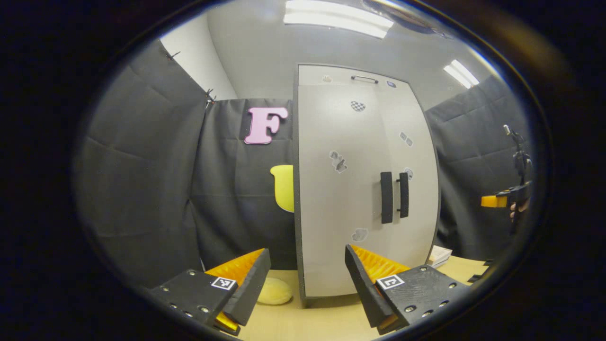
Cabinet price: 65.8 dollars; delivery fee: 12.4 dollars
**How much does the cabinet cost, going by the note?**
The cabinet costs 65.8 dollars.

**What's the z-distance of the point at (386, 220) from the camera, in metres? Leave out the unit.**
0.339

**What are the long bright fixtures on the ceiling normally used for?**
Lighting the room

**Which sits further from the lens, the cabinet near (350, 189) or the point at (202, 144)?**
point at (202, 144)

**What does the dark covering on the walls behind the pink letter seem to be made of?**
It seems to be made of fabric.

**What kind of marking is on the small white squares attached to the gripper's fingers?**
Black-and-white square tag patterns

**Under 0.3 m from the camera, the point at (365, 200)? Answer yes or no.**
no

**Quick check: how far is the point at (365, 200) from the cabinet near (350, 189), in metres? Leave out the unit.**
0.056

